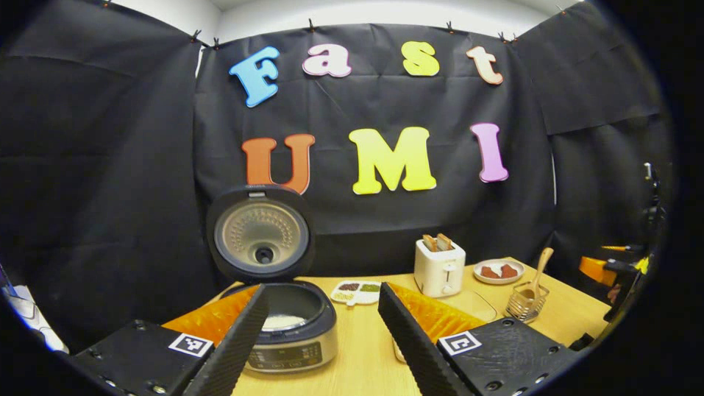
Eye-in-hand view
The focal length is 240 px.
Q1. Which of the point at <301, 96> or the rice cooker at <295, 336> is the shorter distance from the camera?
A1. rice cooker at <295, 336>

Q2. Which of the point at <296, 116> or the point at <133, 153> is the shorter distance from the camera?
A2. point at <133, 153>

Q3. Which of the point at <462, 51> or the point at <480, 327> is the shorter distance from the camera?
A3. point at <480, 327>

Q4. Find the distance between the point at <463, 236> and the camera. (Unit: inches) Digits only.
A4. 37.0

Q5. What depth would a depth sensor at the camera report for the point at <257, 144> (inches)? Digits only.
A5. 36.2

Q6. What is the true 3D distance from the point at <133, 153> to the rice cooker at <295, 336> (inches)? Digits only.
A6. 35.4

